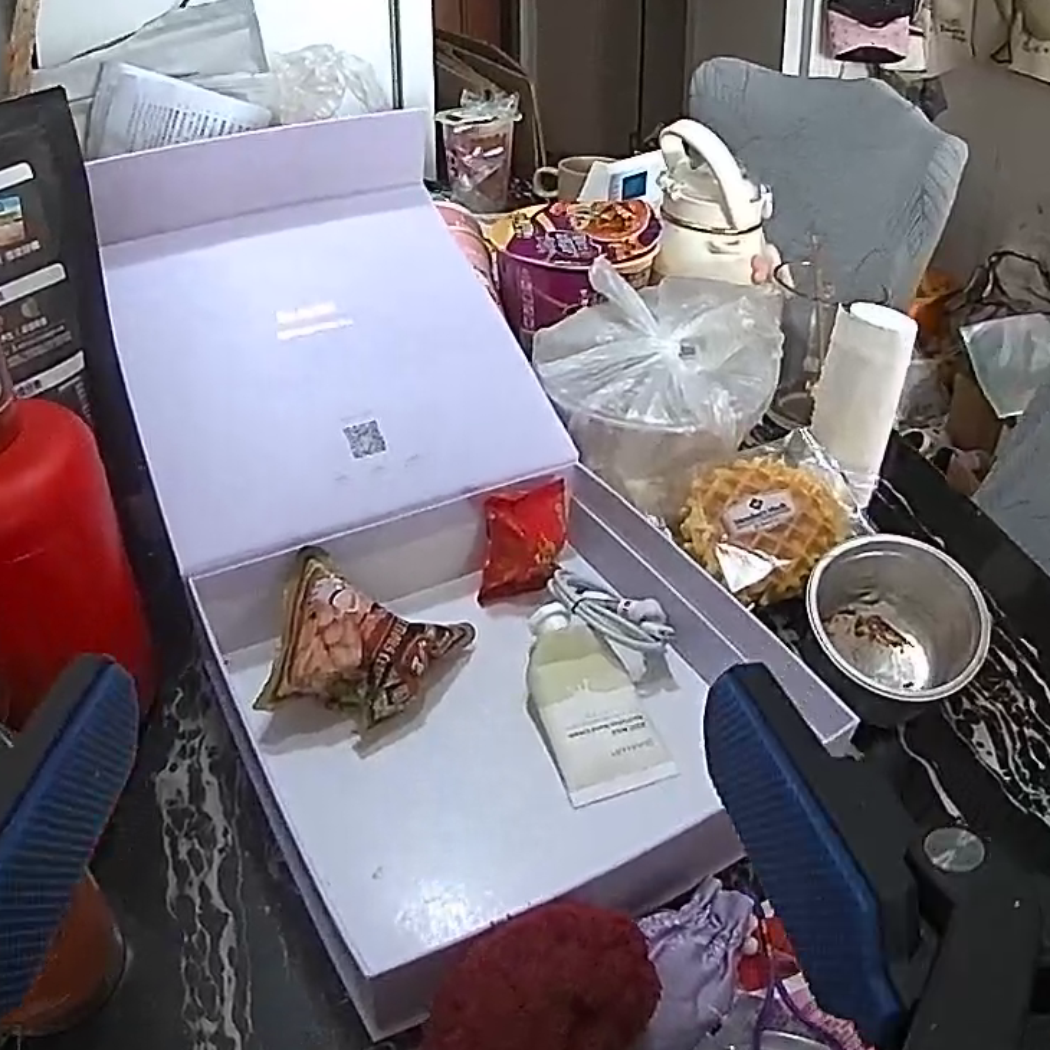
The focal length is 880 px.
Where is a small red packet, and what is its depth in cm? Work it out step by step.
Location: (524, 518)
Endpoints: (522, 593), (527, 488)
Size in the image = sqrt((527 - 522)^2 + (593 - 488)^2) = 105 px
True size: about 5.6 cm
Distance = focal length * true size / size in the image = 880 * 5.6 / 105 = 46.9 cm
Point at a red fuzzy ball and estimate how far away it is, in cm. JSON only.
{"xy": [540, 1011], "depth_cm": 21.3}
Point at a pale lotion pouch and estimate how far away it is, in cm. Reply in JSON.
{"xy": [603, 745], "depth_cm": 36.9}
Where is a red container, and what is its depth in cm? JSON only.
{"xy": [28, 524], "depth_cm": 31.7}
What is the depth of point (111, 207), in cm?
49.3
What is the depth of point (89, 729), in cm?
9.8
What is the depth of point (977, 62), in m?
1.908
